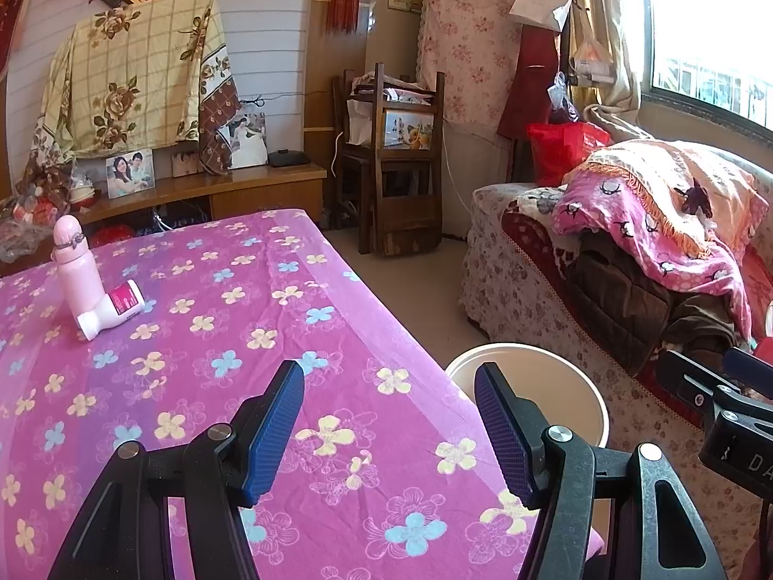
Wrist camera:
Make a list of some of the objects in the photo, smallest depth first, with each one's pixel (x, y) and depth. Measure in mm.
- white plastic bottle: [118, 305], 346 mm
- white bucket: [566, 396], 483 mm
- brown jacket: [629, 314], 538 mm
- pink blanket: [593, 200], 595 mm
- red plastic bag: [557, 149], 906 mm
- framed photo: [128, 173], 1117 mm
- framed photo: [183, 163], 1337 mm
- framed photo: [246, 132], 1439 mm
- wooden chair: [411, 223], 1542 mm

